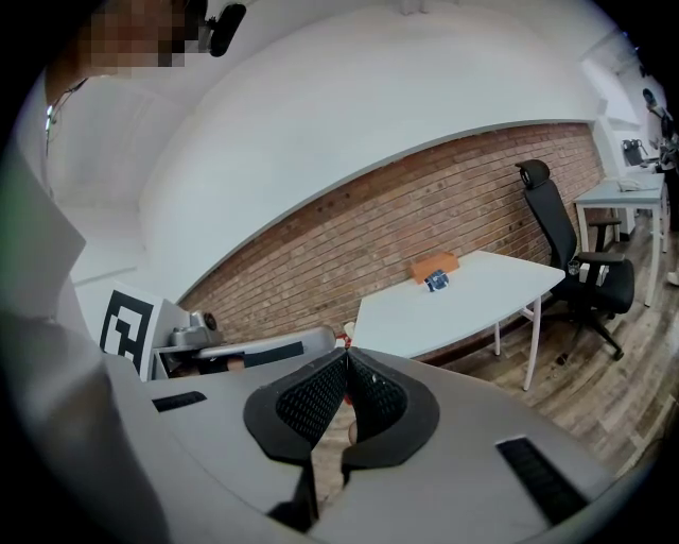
Input: Find any table. Give the pixel, then the depth in m. Format: JSON
Output: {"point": [466, 309], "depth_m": 0.442}
